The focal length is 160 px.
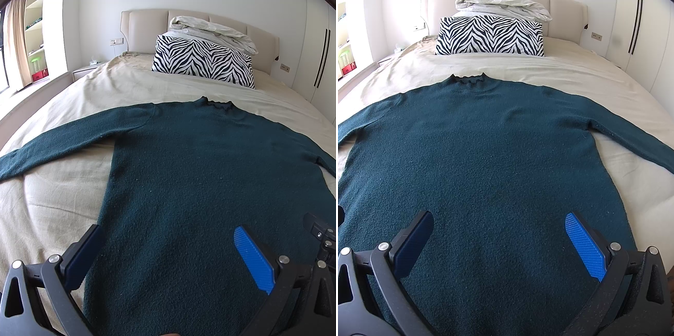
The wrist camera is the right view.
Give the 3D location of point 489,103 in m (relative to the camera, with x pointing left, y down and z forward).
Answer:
(0.036, -0.146, 0.341)

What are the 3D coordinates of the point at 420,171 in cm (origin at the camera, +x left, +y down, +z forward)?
(13.2, 0.5, 22.3)

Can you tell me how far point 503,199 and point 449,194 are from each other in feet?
0.244

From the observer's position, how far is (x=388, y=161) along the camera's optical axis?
22.8cm

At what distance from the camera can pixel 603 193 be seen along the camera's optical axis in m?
0.220

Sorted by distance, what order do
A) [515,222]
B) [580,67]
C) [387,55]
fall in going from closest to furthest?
1. [515,222]
2. [580,67]
3. [387,55]

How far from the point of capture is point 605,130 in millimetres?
302

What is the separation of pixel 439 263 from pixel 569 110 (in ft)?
1.250

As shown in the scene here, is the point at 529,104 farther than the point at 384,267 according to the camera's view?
Yes

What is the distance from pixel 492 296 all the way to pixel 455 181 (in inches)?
6.31

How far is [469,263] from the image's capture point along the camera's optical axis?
0.155 meters

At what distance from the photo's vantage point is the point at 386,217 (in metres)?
0.172

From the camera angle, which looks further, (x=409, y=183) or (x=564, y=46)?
(x=564, y=46)

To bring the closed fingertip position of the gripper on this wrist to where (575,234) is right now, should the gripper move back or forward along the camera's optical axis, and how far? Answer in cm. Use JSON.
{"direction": "back", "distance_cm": 3.8}

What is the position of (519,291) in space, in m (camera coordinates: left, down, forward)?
(-0.016, 0.137, 0.138)

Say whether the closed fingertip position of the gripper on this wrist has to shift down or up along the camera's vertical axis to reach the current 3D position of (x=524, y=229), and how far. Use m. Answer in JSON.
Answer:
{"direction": "down", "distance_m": 0.040}

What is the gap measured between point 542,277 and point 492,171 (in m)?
0.160

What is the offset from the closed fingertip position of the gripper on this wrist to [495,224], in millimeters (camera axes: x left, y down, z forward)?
(9, 34, 57)

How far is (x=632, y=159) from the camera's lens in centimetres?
27.8

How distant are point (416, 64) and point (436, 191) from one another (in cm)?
75.2

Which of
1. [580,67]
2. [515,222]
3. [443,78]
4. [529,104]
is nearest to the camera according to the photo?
[515,222]

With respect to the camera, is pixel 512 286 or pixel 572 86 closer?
pixel 512 286

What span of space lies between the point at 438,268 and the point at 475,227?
6.9 cm

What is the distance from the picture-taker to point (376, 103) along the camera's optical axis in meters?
0.333

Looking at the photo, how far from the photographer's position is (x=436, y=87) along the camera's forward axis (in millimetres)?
387

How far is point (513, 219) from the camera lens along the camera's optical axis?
192mm

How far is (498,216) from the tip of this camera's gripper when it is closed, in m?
0.069
